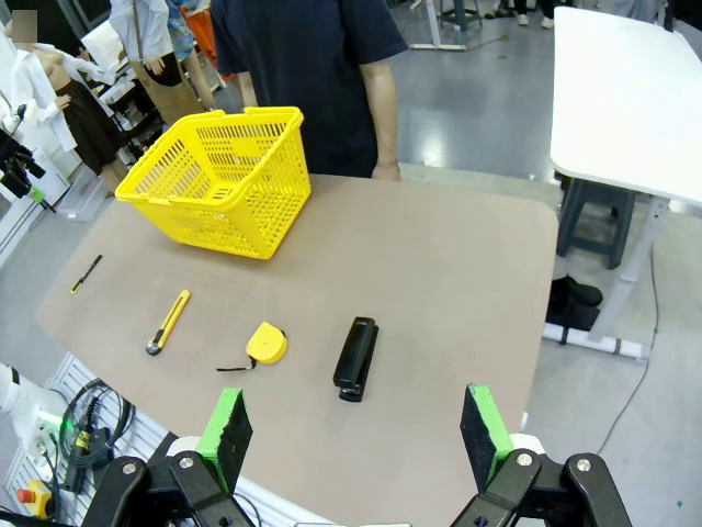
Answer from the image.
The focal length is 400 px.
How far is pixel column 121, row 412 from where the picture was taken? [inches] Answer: I'd say 30.1 in.
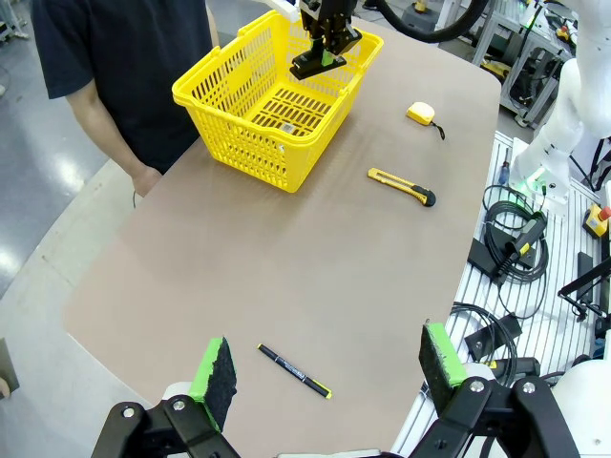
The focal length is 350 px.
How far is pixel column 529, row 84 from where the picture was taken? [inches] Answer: I'd say 78.6 in.
